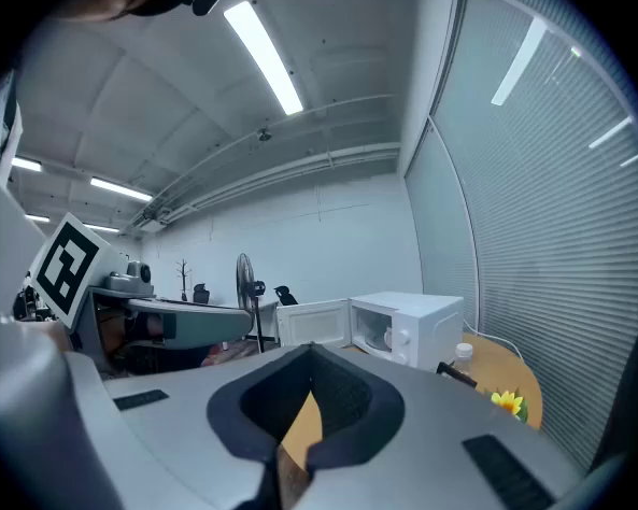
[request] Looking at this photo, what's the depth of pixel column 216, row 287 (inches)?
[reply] Approximately 113.8 inches.
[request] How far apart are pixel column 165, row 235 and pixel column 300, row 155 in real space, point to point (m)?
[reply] It's about 4.327 meters.
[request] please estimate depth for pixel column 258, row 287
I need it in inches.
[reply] Close to 62.5 inches.
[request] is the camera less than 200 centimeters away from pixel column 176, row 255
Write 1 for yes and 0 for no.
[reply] 0
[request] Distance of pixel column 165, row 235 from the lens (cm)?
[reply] Approximately 357.6 centimeters.
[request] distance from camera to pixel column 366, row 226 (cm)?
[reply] Around 246.0 centimeters.
